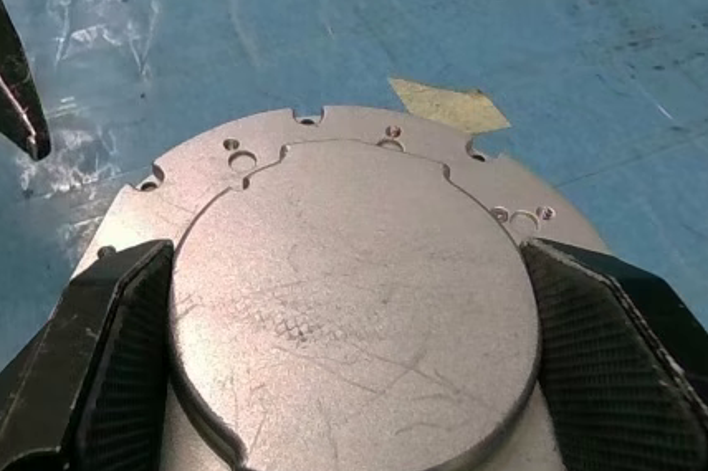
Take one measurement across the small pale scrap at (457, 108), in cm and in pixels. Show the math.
Actual size ~ 2.9 cm
Edges: (401, 100), (504, 116)
Size in the image = sqrt((504 - 401)**2 + (116 - 100)**2) = 104 px
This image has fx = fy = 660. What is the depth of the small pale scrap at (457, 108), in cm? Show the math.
Distance = focal length * actual size / size in the image = 660 * 2.9 / 104 = 18.4 cm
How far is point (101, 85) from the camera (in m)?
0.193
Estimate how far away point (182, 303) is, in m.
0.094
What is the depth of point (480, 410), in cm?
8.3
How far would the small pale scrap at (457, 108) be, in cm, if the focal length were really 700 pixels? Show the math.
Distance = focal length * actual size / size in the image = 700 * 2.9 / 104 = 19.5 cm
